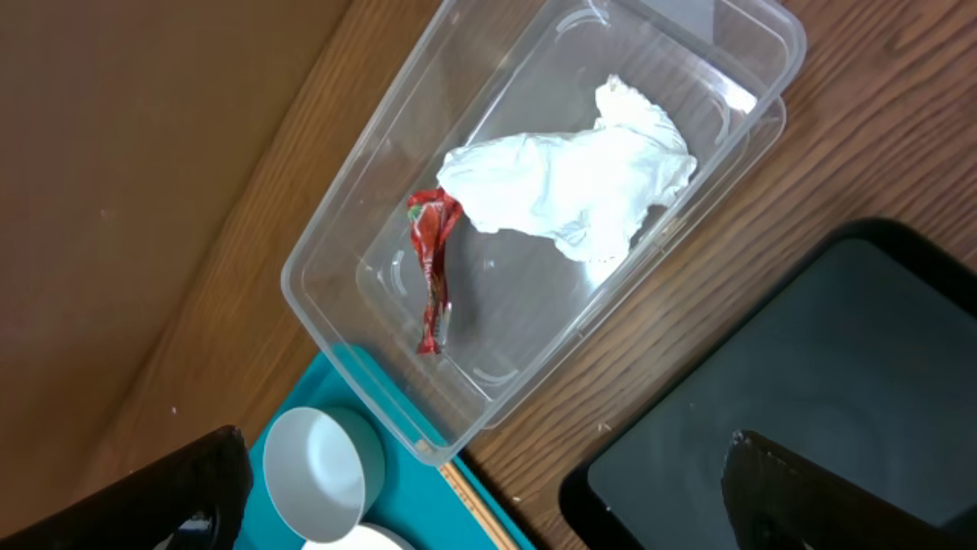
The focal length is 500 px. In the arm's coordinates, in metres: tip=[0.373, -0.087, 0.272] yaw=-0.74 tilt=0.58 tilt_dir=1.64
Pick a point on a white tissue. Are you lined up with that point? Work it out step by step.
White tissue: pixel (565, 188)
Where the gripper would land: (657, 307)
Offset right in the image ~ -0.057 m
Offset up in the image ~ 0.082 m
Image right, in the arm's axes = (cos(yaw), sin(yaw)) = (cos(-0.74), sin(-0.74)) = (0.738, -0.674)
Image up, in the arm's axes = (-sin(yaw), cos(yaw)) = (0.674, 0.738)
Move = offset right * image right + offset up * image up = -0.057 * (0.738, -0.674) + 0.082 * (0.674, 0.738) = (0.013, 0.099) m
New position = tip + move = (0.373, -0.087) + (0.013, 0.099) = (0.386, 0.012) m
Distance to move = sqrt(0.013**2 + 0.099**2) = 0.100 m
Lined up (within 0.02 m)? 0.100 >= 0.02, so no
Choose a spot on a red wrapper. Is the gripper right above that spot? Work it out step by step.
Red wrapper: pixel (432, 207)
Where the gripper would land: (657, 307)
Offset right in the image ~ -0.170 m
Offset up in the image ~ 0.074 m
Image right, in the arm's axes = (cos(yaw), sin(yaw)) = (cos(-0.74), sin(-0.74)) = (0.738, -0.674)
Image up, in the arm's axes = (-sin(yaw), cos(yaw)) = (0.674, 0.738)
Move = offset right * image right + offset up * image up = -0.170 * (0.738, -0.674) + 0.074 * (0.674, 0.738) = (-0.076, 0.169) m
New position = tip + move = (0.373, -0.087) + (-0.076, 0.169) = (0.297, 0.082) m
Distance to move = sqrt((-0.076)**2 + 0.169**2) = 0.185 m
Lined up (within 0.02 m)? 0.185 >= 0.02, so no
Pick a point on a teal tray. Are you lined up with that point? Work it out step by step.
Teal tray: pixel (419, 509)
Where the gripper would land: (657, 307)
Offset right in the image ~ -0.199 m
Offset up in the image ~ -0.194 m
Image right, in the arm's axes = (cos(yaw), sin(yaw)) = (cos(-0.74), sin(-0.74)) = (0.738, -0.674)
Image up, in the arm's axes = (-sin(yaw), cos(yaw)) = (0.674, 0.738)
Move = offset right * image right + offset up * image up = -0.199 * (0.738, -0.674) + (-0.194) * (0.674, 0.738) = (-0.278, -0.009) m
New position = tip + move = (0.373, -0.087) + (-0.278, -0.009) = (0.095, -0.096) m
Distance to move = sqrt((-0.278)**2 + (-0.009)**2) = 0.278 m
Lined up (within 0.02 m)? 0.278 >= 0.02, so no
